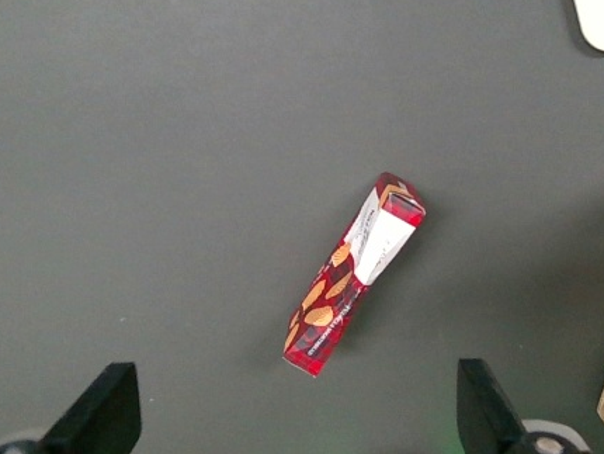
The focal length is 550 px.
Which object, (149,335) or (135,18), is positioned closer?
(135,18)

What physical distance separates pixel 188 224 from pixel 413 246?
26.5 centimetres

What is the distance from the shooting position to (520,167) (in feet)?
1.947

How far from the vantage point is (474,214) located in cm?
61.2

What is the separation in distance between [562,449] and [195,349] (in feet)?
2.061

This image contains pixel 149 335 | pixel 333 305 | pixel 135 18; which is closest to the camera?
pixel 333 305

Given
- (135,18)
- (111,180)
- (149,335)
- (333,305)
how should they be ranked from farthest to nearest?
(149,335), (111,180), (135,18), (333,305)

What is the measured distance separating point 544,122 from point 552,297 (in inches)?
8.02

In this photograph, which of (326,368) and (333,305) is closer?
(333,305)

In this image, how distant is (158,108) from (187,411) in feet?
1.248

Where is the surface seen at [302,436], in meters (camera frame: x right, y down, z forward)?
(0.002, 0.264, 0.709)

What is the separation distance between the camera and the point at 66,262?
2.237ft

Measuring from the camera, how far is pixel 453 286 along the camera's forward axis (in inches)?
25.05

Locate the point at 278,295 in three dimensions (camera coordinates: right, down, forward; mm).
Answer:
(-27, 82, 664)

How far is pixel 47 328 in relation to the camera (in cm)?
70.8

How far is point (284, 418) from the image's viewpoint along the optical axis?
27.73 inches

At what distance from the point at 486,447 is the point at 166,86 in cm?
57.0

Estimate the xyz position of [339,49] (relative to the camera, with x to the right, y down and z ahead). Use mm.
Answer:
(41, -194, 583)

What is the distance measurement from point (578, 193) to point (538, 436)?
55.8 cm

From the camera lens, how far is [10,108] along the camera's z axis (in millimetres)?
639

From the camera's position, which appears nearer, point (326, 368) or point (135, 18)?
point (135, 18)

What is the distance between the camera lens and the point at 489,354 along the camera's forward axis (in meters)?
0.652

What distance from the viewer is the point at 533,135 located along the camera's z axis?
0.583 metres
